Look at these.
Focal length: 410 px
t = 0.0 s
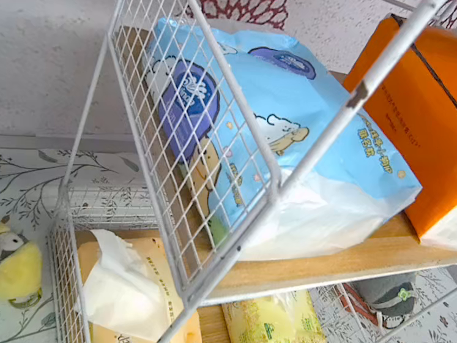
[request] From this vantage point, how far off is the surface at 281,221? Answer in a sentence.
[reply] Along the camera's viewing axis, the surface at 281,221 is 0.174 meters out.
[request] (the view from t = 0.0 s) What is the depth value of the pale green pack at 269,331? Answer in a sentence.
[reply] The depth at the pale green pack at 269,331 is 0.412 meters.
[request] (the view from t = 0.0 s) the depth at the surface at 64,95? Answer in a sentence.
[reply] From where the picture was taken, the surface at 64,95 is about 0.514 meters away.
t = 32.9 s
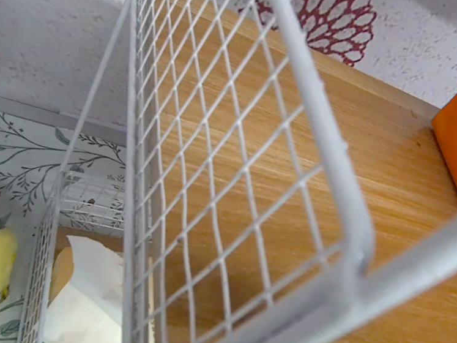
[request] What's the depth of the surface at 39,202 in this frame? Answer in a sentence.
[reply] The range from the camera to the surface at 39,202 is 0.380 meters.
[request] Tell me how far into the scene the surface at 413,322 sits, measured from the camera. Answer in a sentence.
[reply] Seen from the camera, the surface at 413,322 lies at a depth of 0.156 meters.
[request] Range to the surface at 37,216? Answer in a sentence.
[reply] In camera coordinates, the surface at 37,216 has a depth of 0.370 meters.
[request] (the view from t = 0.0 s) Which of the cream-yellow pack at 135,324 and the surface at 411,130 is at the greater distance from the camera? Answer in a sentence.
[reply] Of the two, the cream-yellow pack at 135,324 and the surface at 411,130, the farther is the cream-yellow pack at 135,324.
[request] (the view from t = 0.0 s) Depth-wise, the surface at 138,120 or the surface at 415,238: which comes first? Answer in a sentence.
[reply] Measured from the camera, the closer of the surface at 138,120 and the surface at 415,238 is the surface at 138,120.
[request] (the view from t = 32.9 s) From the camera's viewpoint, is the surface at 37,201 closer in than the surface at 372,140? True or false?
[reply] False
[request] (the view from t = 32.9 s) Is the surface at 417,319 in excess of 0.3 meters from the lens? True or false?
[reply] False
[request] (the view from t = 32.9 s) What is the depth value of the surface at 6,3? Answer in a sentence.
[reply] The surface at 6,3 appears at a camera distance of 0.382 meters.
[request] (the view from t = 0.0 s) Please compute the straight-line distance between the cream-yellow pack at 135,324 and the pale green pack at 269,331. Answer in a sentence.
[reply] The cream-yellow pack at 135,324 and the pale green pack at 269,331 sit about 0.142 meters from each other.
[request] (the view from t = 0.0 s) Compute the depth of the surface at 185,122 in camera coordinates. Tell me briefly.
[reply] The depth at the surface at 185,122 is 0.201 meters.
